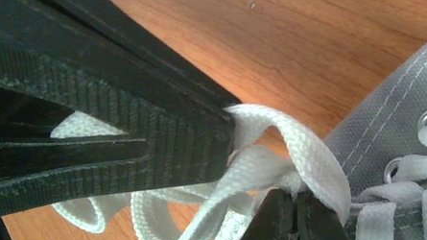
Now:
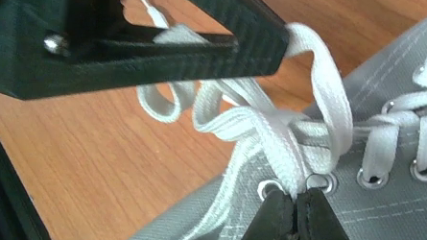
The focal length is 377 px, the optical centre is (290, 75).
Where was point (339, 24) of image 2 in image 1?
[334, 54]
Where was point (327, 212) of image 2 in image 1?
on the gripper
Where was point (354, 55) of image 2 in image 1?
[356, 90]
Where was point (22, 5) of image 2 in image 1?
out of view
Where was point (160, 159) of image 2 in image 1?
hidden
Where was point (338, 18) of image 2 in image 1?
[332, 47]
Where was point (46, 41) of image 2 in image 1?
out of view
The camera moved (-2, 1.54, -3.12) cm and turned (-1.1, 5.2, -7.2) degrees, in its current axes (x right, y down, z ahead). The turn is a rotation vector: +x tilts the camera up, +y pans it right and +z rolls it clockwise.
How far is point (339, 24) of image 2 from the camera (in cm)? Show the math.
Match in image 1: (334, 54)
Lens distortion: small
Without the rotation = (334, 54) rotated by (1.1, -5.2, 7.2) degrees = (302, 50)
Disparity in x = 302 - 339 = -37 px
Pixels from centre = 302 - 290 = 12 px
Depth = (focal length * move right - pixels from centre * move ahead) / disparity = (377 * (-2) - 12 * (-3.12)) / (-37) = (-754 - (-37.44)) / (-37) = -716.56 / (-37) = 19.4 cm
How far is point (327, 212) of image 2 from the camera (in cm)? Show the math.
Match in image 1: it moves with the camera, so can't triangulate
Depth by eye: about 7.5 cm
